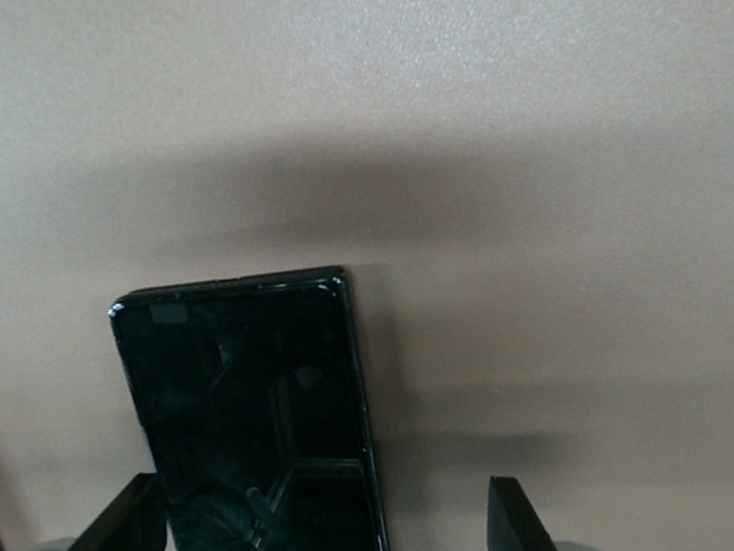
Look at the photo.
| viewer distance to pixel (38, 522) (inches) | 7.7 |
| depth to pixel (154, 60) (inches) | 5.6 |
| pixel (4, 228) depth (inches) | 6.4 |
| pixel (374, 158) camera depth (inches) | 5.7 |
